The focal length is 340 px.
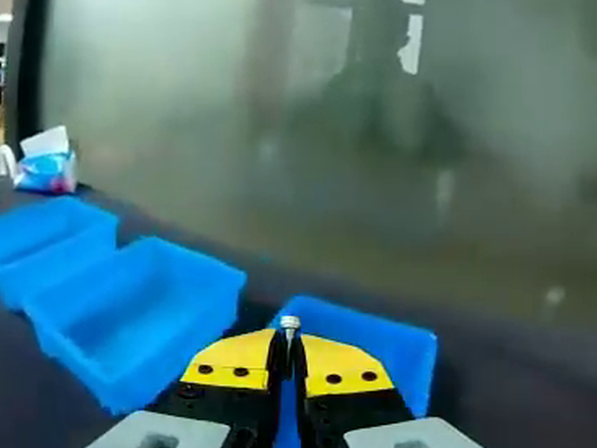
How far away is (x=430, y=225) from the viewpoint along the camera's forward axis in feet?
1.199

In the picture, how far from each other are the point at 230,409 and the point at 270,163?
1.206 feet

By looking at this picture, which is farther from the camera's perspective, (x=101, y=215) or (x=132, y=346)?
(x=101, y=215)

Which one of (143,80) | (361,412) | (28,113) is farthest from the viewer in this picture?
(28,113)

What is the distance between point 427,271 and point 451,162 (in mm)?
131

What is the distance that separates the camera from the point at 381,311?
1.187ft

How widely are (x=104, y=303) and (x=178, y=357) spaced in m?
0.101

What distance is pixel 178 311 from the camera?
312 mm

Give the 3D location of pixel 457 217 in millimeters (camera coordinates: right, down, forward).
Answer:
(174, -3, 350)

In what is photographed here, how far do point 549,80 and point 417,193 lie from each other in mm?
193

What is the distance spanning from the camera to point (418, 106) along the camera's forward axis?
12.93 inches

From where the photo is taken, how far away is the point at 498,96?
0.957 feet

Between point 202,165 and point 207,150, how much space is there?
23 millimetres

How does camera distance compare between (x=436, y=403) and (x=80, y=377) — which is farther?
(x=436, y=403)

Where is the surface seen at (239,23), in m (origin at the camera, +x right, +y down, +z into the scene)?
(-0.073, -0.245, 0.370)

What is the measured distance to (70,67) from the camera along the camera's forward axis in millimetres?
524

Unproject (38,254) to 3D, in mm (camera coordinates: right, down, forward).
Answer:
(-243, 40, 257)

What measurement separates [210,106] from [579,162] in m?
0.456

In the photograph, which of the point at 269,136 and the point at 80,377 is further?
the point at 269,136

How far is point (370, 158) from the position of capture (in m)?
0.368

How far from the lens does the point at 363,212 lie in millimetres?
391

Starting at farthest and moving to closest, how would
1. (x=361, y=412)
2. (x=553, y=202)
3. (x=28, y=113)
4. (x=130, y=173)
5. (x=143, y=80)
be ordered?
(x=28, y=113), (x=130, y=173), (x=143, y=80), (x=553, y=202), (x=361, y=412)

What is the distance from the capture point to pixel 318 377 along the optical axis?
0.082 meters
